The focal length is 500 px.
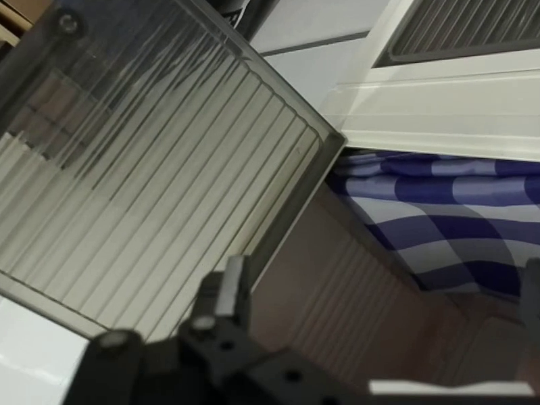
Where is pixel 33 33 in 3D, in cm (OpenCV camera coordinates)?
(-12.6, -9.0, 27.3)

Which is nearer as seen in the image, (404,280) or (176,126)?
(176,126)

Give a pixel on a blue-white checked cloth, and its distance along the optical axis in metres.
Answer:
(466, 211), 0.328 metres

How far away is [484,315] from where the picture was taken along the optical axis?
0.485 metres

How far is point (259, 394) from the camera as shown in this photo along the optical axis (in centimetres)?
8.9

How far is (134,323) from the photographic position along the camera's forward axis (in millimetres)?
311

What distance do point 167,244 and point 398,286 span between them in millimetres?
251

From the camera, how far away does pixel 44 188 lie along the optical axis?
0.284 m

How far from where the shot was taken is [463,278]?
441mm

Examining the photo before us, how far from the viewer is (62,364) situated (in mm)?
1449

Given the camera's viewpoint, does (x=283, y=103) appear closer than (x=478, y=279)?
Yes

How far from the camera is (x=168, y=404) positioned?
11.2 cm

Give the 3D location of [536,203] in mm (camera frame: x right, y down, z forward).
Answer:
(149, 0, 271)

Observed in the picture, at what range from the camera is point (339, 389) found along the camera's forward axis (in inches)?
3.46

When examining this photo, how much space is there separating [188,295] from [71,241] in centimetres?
8.0

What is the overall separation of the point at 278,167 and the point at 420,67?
0.375 ft

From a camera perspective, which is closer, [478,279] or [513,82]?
[513,82]

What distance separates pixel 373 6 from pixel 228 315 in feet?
3.909
